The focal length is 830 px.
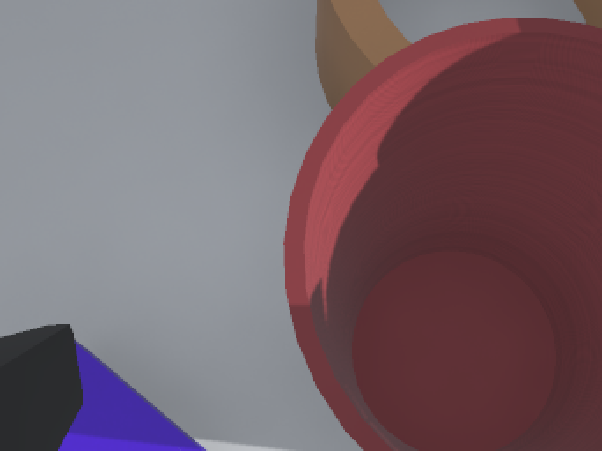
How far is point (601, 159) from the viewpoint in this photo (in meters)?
0.165

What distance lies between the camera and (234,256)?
226 mm

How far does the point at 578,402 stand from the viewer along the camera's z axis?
0.623 ft

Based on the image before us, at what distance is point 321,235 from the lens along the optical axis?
0.145 meters

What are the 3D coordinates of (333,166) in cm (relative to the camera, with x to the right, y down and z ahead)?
(0.5, -1.0, 13.9)

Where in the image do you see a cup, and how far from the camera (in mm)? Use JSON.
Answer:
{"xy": [528, 256], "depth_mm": 209}

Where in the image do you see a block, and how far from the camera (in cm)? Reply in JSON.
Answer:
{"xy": [129, 450], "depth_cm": 18.6}

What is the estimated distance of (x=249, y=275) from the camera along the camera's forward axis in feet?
0.735

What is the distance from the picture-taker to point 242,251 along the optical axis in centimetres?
22.6

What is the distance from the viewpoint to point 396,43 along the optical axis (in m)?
0.192

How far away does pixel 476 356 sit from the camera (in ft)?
0.699

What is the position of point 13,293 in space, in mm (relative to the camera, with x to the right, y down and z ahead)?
(-72, 17, 223)

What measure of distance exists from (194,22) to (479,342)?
0.406 ft
